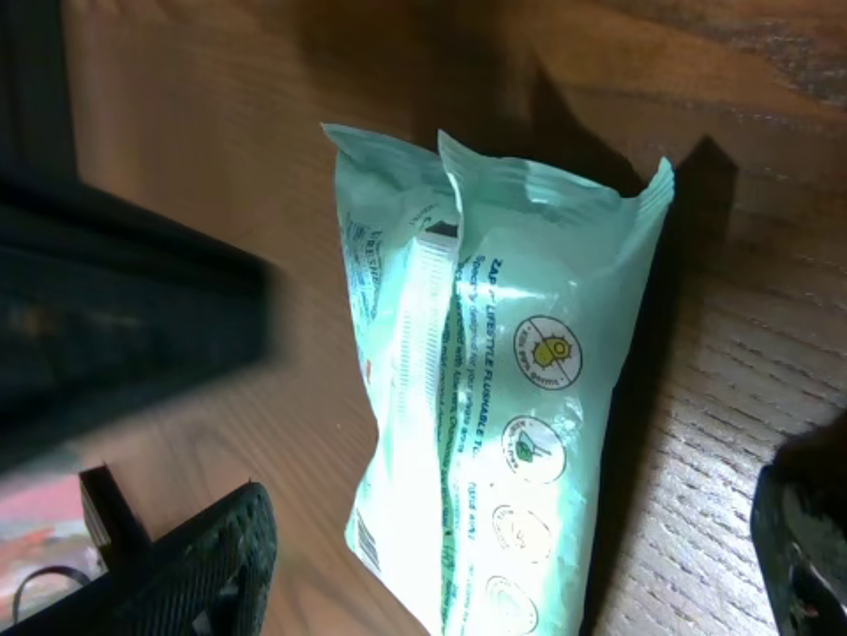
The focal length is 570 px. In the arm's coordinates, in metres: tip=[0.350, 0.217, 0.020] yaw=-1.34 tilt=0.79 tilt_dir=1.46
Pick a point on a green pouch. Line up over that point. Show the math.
Green pouch: pixel (516, 352)
Going straight down, the gripper lands at: (548, 498)
Offset right in the image ≈ -0.004 m
Offset up in the image ≈ 0.028 m
Image right, in the arm's axes = (cos(yaw), sin(yaw)) = (cos(-1.34), sin(-1.34)) = (0.229, -0.973)
Image up, in the arm's axes = (-sin(yaw), cos(yaw)) = (0.973, 0.229)
Move = offset right × image right + offset up × image up = -0.004 × (0.229, -0.973) + 0.028 × (0.973, 0.229) = (0.026, 0.010) m
Target = tip + move = (0.350, 0.217) + (0.026, 0.010) = (0.376, 0.227) m
Length of the move = √(0.026² + 0.010²) = 0.028 m
Already lined up (within 0.02 m)? 0.028 ≥ 0.02, so no
